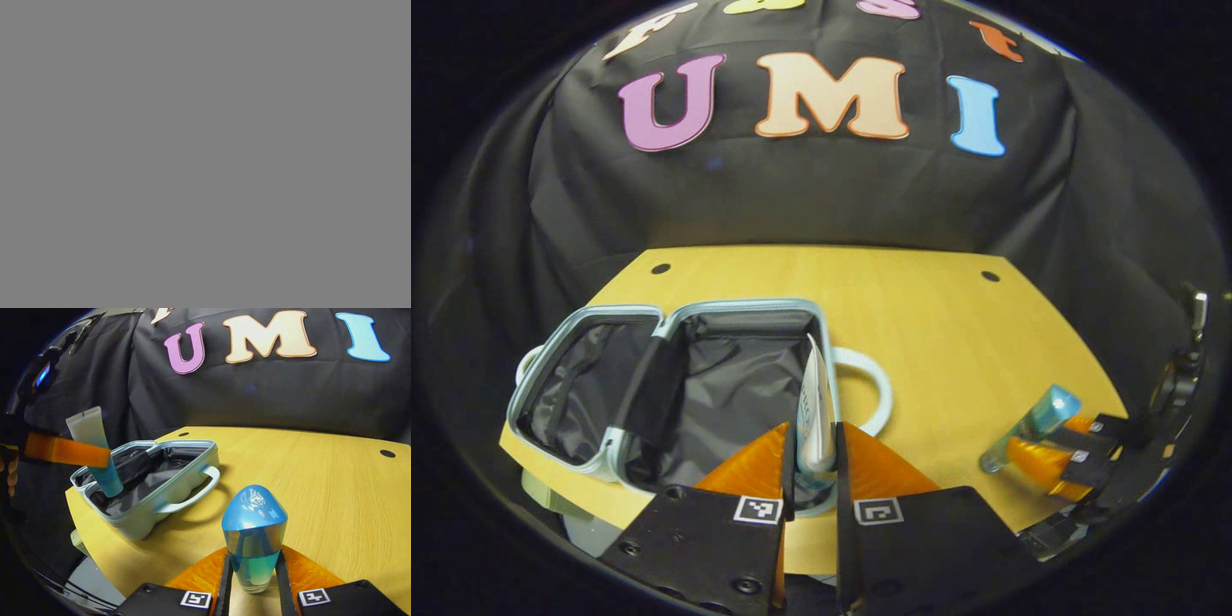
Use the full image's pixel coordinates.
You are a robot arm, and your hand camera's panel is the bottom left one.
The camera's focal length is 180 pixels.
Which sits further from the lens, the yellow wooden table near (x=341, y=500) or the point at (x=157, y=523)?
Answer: The point at (x=157, y=523)
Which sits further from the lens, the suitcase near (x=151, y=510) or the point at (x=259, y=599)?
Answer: The suitcase near (x=151, y=510)
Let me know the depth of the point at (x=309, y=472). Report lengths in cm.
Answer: 37.0 centimeters
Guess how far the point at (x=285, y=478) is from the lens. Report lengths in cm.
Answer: 37.5 centimeters
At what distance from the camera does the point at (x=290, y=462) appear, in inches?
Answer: 16.9 inches
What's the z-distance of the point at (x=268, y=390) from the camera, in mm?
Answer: 623 millimeters
